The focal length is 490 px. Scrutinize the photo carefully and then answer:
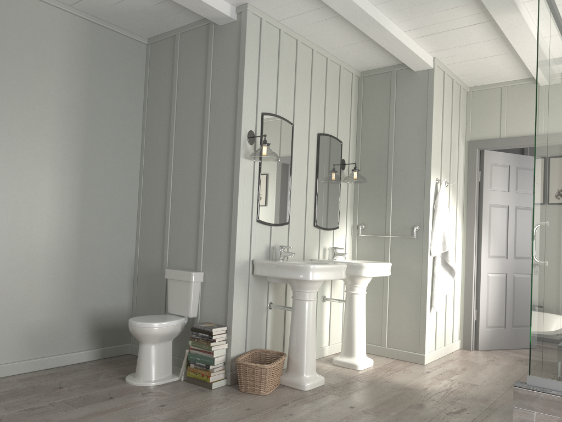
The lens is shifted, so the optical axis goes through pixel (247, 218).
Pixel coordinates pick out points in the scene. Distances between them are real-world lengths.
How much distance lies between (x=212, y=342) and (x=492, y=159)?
12.0ft

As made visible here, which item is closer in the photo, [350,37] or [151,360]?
[151,360]

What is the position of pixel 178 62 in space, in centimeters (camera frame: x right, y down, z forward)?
(-57, -130, 404)

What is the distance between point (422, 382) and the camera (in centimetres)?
377

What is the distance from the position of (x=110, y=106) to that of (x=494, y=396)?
3.71 metres

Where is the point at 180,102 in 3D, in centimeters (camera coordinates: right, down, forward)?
(-55, -96, 401)

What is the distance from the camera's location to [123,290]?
4173 mm

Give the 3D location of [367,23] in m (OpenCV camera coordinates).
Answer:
(0.90, -1.44, 3.60)

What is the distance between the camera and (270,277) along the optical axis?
3767 millimetres

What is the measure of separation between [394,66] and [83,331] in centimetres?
370

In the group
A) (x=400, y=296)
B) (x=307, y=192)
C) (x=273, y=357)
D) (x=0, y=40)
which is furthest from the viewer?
(x=400, y=296)

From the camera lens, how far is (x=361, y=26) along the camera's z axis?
3.64m

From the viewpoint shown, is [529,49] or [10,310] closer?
[10,310]

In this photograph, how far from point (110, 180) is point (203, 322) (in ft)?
4.68

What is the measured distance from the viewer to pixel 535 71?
4.40m

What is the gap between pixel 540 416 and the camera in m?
2.13

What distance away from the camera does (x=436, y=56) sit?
174 inches

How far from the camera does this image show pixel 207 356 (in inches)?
134

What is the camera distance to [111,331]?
4086mm

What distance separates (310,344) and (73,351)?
1.86 m

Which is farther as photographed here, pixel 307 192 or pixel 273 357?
pixel 307 192

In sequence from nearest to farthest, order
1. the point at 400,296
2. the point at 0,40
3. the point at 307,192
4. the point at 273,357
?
the point at 0,40 < the point at 273,357 < the point at 307,192 < the point at 400,296

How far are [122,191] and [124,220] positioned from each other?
0.25 meters
